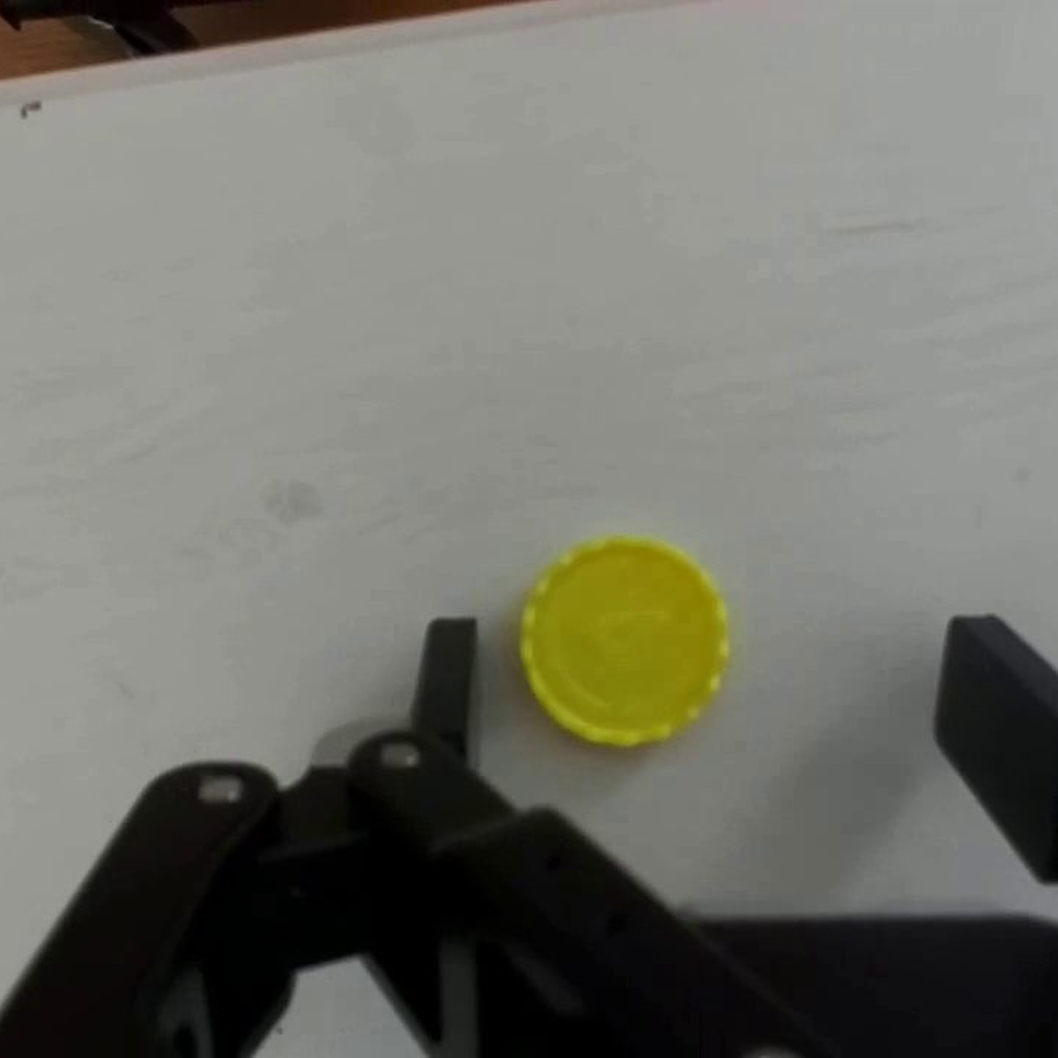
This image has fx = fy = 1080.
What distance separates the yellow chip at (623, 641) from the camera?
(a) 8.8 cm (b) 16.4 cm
(b)
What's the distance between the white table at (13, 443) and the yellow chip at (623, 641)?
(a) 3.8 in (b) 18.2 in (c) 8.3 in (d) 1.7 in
(a)
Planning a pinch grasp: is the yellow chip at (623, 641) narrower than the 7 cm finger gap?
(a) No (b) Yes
(b)
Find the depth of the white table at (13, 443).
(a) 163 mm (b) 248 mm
(a)
